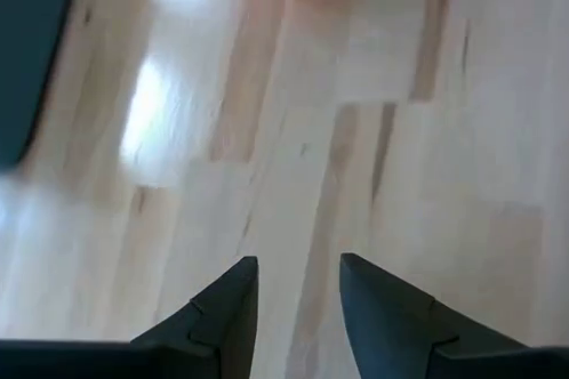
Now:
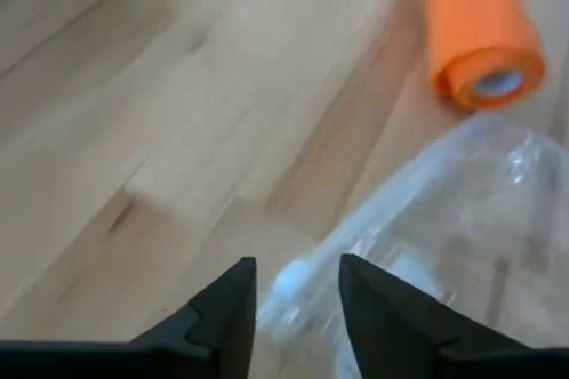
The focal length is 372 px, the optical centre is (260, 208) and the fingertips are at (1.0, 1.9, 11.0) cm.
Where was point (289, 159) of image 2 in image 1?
[218, 104]
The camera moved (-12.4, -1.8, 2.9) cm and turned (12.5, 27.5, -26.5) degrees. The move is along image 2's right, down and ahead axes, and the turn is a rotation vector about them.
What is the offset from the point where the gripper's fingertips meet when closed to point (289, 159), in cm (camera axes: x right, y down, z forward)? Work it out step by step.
Match in image 1: (218, 104)
Lens distortion: small
With the camera's turn undone = (218, 104) rotated by (-12.5, -27.5, 26.5) degrees = (66, 124)
Parallax in x = 66 - 289 = -223 px
Pixels from centre = 66 - 260 = -194 px
Depth = (focal length * move right - pixels from centre * move ahead) / parallax = (372 * (-12.4) - (-194) * 2.9) / (-223) = (-4612.8 - (-562.6)) / (-223) = -4050.2 / (-223) = 18.2 cm
Right of the camera = (x - centre x) * depth / focal length = (289 - 260) * 18.2 / 372 = 1.4 cm
Down from the camera = (y - centre y) * depth / focal length = (159 - 208) * 18.2 / 372 = -2.4 cm
Offset = (right, down, depth) - fingertips = (1.4, -2.4, 18.2) - (1.0, 1.9, 11.0) = (0.4, -4.3, 7.2) cm
If I closed now, would that point be between the fingertips? no
